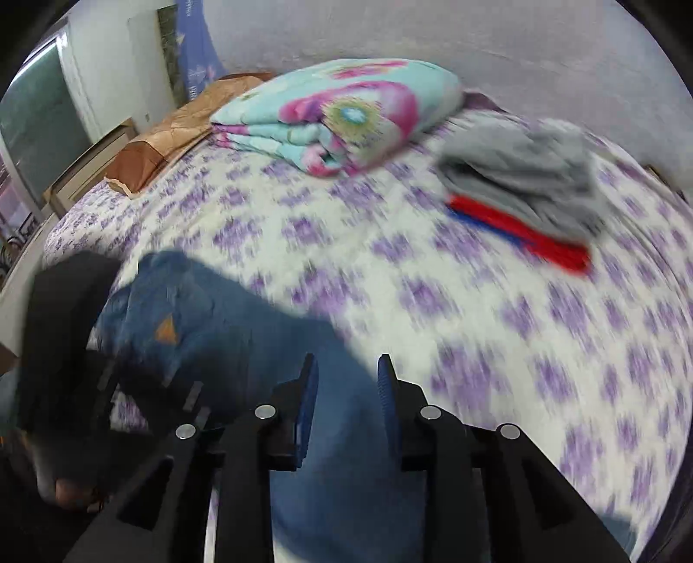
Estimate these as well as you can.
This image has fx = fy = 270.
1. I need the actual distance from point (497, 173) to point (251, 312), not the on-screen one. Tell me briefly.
Estimated: 12.2 inches.
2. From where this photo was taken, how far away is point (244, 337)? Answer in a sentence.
It's roughly 9.2 inches from the lens.
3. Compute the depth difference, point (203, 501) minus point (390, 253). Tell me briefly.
Approximately -9.7 inches.
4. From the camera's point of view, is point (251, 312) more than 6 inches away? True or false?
true
